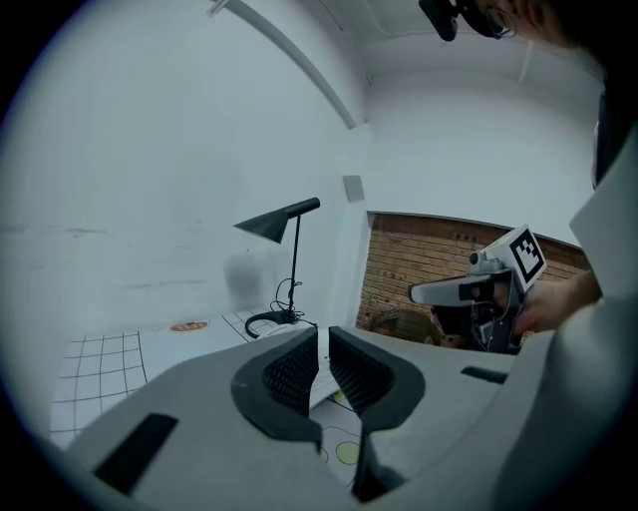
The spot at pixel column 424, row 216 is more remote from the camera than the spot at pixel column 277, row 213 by 56.6 cm.
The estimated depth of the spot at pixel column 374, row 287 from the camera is 132.6 cm.
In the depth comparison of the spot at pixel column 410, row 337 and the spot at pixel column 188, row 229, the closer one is the spot at pixel column 188, row 229.
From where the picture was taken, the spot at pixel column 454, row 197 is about 84.3 cm away.
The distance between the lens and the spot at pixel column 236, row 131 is 43.8 cm.
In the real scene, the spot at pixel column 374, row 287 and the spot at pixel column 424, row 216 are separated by 75.0 cm, point to point.
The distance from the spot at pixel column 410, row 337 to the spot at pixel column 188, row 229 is 148.6 cm.
